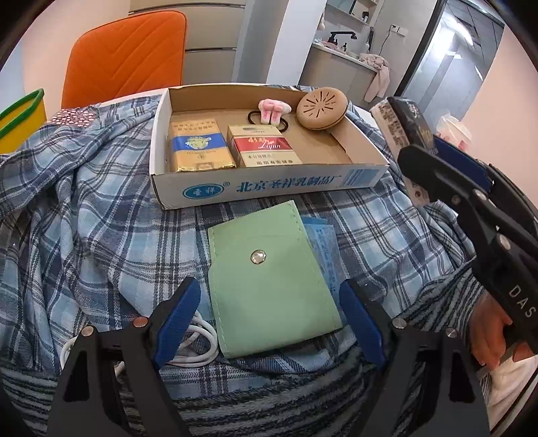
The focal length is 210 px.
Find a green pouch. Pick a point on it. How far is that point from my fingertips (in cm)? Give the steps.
Where the fingertips would meet: pixel (267, 278), depth ≈ 13.1 cm
Green pouch: pixel (269, 286), depth ≈ 11.4 cm
Forward = object depth - fingertip depth = 11.4 - 13.1 = -1.7 cm
Right of the fingertips ≈ 0.1 cm
Down from the fingertips ≈ 0.0 cm
Straight-line distance = √(forward² + right² + down²) = √((-1.7)² + 0.1² + 0.0²) = 1.7 cm
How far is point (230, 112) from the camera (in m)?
0.260
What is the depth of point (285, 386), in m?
0.075
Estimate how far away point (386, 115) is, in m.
0.088
